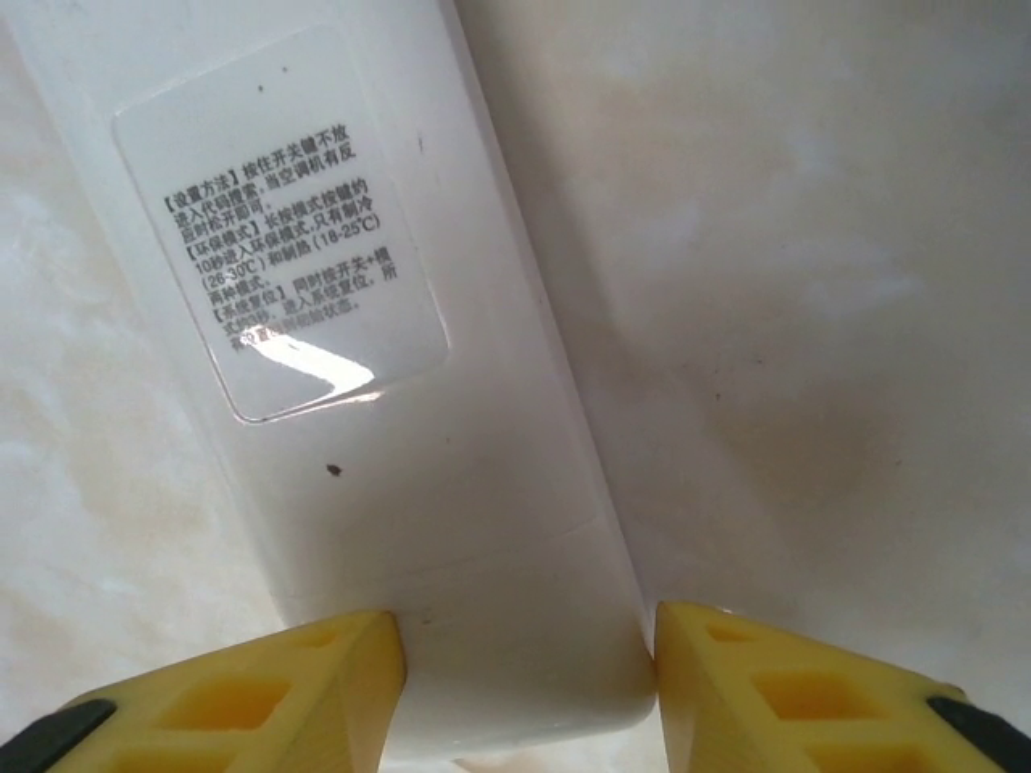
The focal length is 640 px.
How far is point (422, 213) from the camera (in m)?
0.076
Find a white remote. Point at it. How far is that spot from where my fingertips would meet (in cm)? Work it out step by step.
Where the fingertips would meet: pixel (520, 632), depth ~ 9.3 cm
White remote: pixel (434, 467), depth ~ 8.2 cm
Ahead = object depth - fingertip depth = 8.2 - 9.3 = -1.1 cm
Right of the fingertips ~ -1.1 cm
Down from the fingertips ~ -2.6 cm
Distance = sqrt(ahead**2 + right**2 + down**2) = sqrt((-1.1)**2 + (-1.1)**2 + (-2.6)**2) = 3.0 cm
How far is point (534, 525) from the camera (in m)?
0.083
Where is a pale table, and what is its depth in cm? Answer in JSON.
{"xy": [806, 321], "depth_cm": 9.0}
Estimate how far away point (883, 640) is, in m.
0.100
